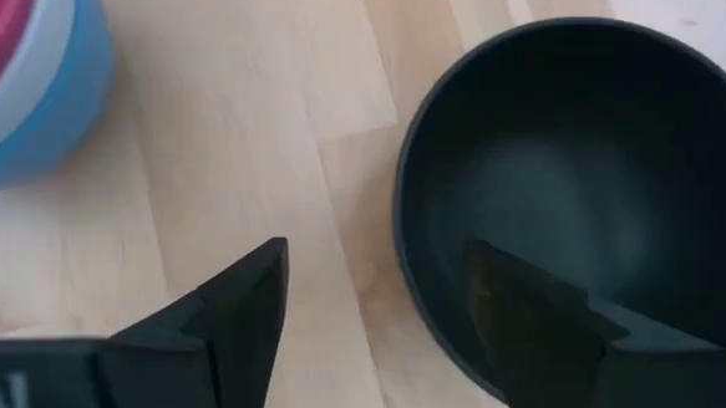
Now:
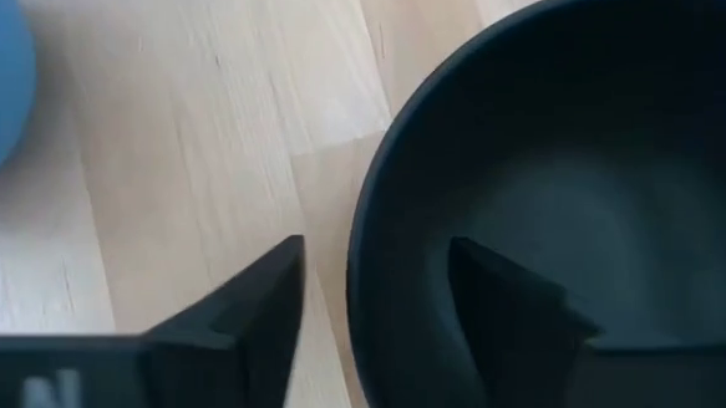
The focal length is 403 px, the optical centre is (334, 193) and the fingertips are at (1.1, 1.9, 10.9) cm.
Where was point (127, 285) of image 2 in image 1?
[177, 258]
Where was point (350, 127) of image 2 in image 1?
[364, 119]
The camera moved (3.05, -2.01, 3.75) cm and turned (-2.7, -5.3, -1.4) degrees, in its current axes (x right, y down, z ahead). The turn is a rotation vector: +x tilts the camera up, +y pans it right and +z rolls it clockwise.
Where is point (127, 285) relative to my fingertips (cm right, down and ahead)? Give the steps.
In image 1: (177, 258)
Lens distortion: small
With the camera's turn undone = (177, 258) rotated by (2.7, 5.3, 1.4) degrees = (218, 234)
Disparity in x = 218 - 127 = 91 px
Pixels from centre = 218 - 334 = -116 px
Depth = (focal length * move right - pixels from centre * move ahead) / disparity = (403 * 3.05 - (-116) * 3.75) / 91 = (1229.15 - (-435)) / 91 = 1664.15 / 91 = 18.3 cm
Right of the camera = (x - centre x) * depth / focal length = (127 - 334) * 18.3 / 403 = -9.4 cm
Down from the camera = (y - centre y) * depth / focal length = (285 - 193) * 18.3 / 403 = 4.2 cm
Offset = (right, down, depth) - fingertips = (-9.4, 4.2, 18.3) - (1.1, 1.9, 10.9) = (-10.5, 2.3, 7.4) cm
Would closing now pinch that exact spot? no
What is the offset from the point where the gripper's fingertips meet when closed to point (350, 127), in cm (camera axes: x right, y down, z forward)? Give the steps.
In image 1: (364, 119)
Lens distortion: small
With the camera's turn undone = (364, 119) rotated by (2.7, 5.3, 1.4) degrees = (404, 99)
Disparity in x = 404 - 350 = 54 px
Pixels from centre = 404 - 334 = 70 px
Depth = (focal length * move right - pixels from centre * move ahead) / disparity = (403 * 3.05 - 70 * 3.75) / 54 = (1229.15 - 262.5) / 54 = 966.65 / 54 = 17.9 cm
Right of the camera = (x - centre x) * depth / focal length = (350 - 334) * 17.9 / 403 = 0.7 cm
Down from the camera = (y - centre y) * depth / focal length = (127 - 193) * 17.9 / 403 = -2.9 cm
Offset = (right, down, depth) - fingertips = (0.7, -2.9, 17.9) - (1.1, 1.9, 10.9) = (-0.4, -4.8, 7.0) cm
Would closing now pinch that exact spot? no
